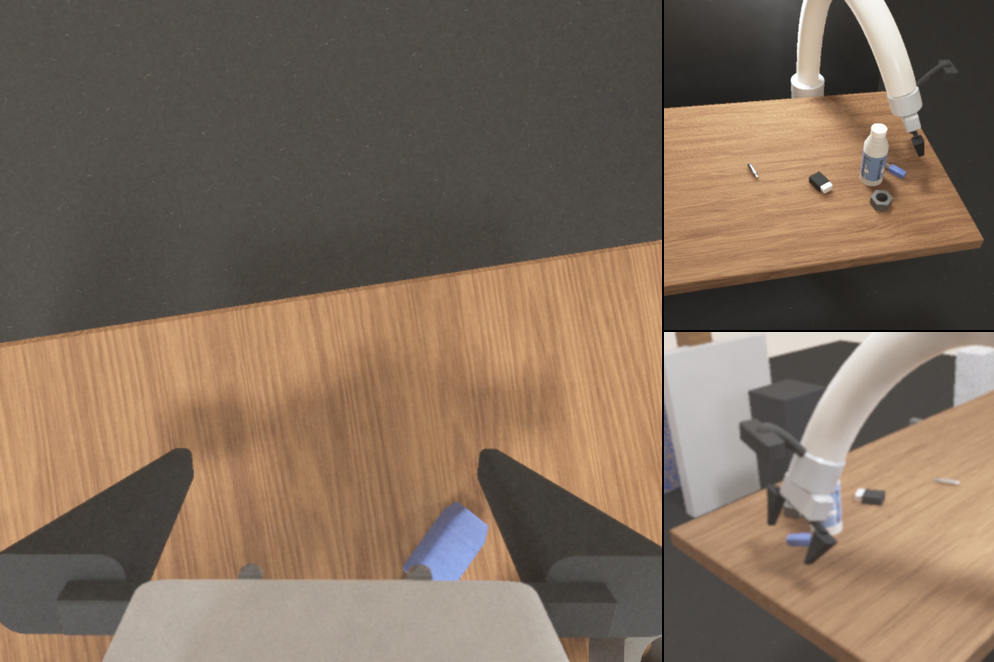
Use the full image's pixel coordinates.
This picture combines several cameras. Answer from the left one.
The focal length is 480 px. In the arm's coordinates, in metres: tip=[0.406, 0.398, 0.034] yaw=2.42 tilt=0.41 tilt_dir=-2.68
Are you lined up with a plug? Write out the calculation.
Plug: at (449, 544)
Where the gripper would land: (317, 439)
Offset right in the image: about 0.051 m
Offset up in the image: about -0.039 m
Image right, in the arm's axes = (cos(yaw), sin(yaw)) = (cos(2.42), sin(2.42)) = (-0.751, 0.661)
Image up, in the arm's axes = (-sin(yaw), cos(yaw)) = (-0.661, -0.751)
Move = offset right * image right + offset up * image up = 0.051 * (-0.751, 0.661) + (-0.039) * (-0.661, -0.751) = (-0.013, 0.063) m
New position = tip + move = (0.406, 0.398) + (-0.013, 0.063) = (0.393, 0.461) m
Length of the move = sqrt((-0.013)^2 + 0.063^2) = 0.064 m
Lined up (within 0.02 m)? 0.064 >= 0.02, so no
